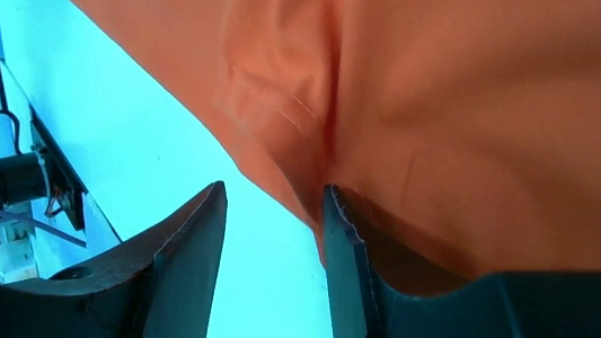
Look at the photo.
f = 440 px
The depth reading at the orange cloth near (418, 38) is 126mm.
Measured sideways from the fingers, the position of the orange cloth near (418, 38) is 42mm right.
